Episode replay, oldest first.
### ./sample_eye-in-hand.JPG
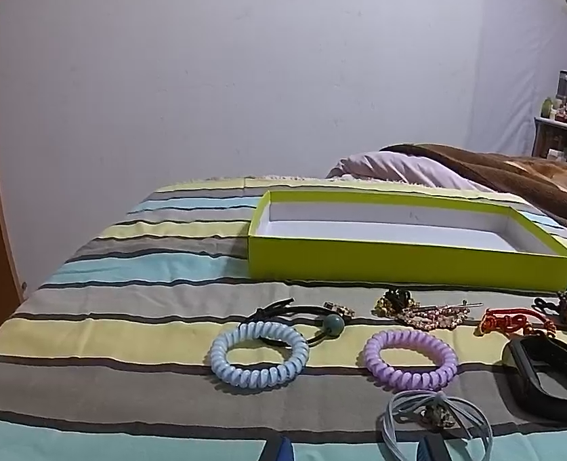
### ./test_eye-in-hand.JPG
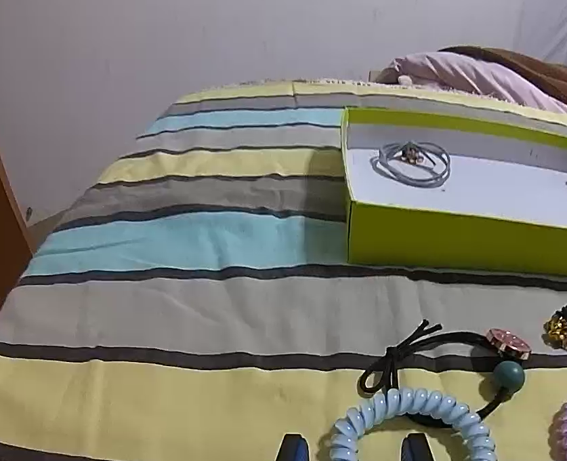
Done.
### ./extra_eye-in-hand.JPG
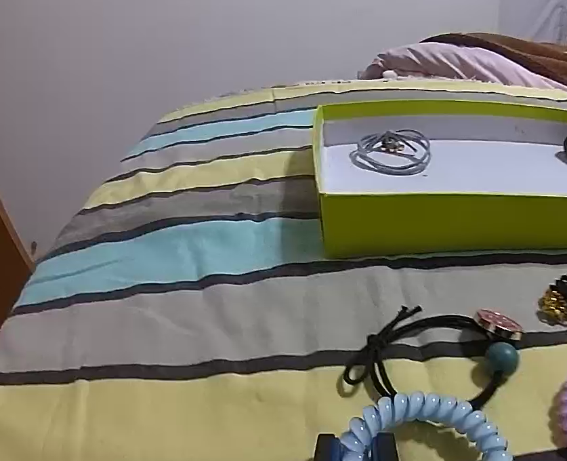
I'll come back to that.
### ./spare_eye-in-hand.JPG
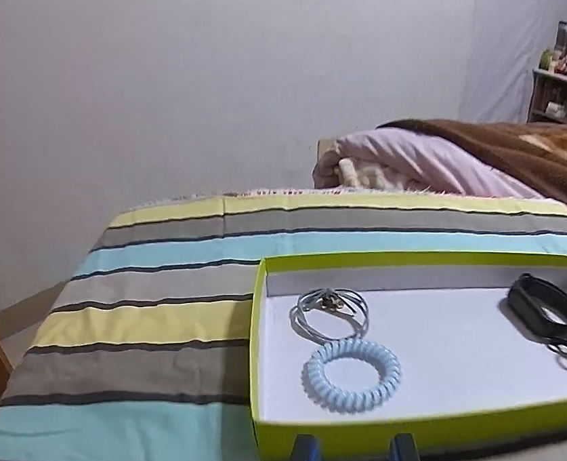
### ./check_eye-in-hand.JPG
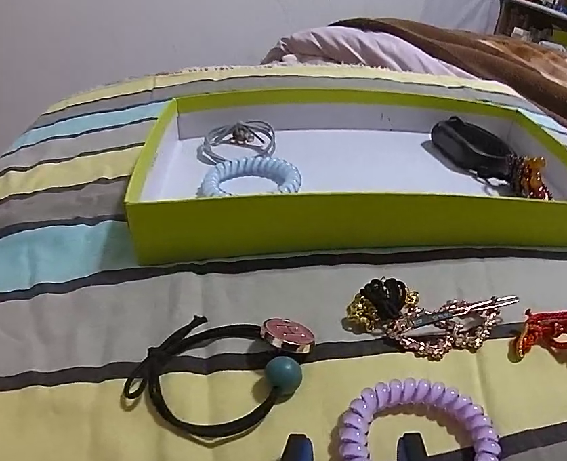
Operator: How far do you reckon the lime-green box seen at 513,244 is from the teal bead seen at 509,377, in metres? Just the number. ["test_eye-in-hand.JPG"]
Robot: 0.074
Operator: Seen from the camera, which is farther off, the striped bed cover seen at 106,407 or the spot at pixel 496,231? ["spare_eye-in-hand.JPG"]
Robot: spot at pixel 496,231
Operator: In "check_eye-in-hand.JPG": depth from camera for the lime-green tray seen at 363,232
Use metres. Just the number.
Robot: 0.191
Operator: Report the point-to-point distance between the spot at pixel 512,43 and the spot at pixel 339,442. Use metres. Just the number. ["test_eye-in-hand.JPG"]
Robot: 2.089
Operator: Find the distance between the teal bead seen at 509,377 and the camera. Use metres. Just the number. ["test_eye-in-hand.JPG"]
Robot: 0.132
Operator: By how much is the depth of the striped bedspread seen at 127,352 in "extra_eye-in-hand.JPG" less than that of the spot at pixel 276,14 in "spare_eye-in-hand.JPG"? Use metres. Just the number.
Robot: 1.090
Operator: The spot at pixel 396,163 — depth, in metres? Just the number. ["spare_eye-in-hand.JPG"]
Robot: 0.726
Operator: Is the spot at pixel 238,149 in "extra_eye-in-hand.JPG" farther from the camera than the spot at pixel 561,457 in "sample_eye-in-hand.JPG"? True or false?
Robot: True.
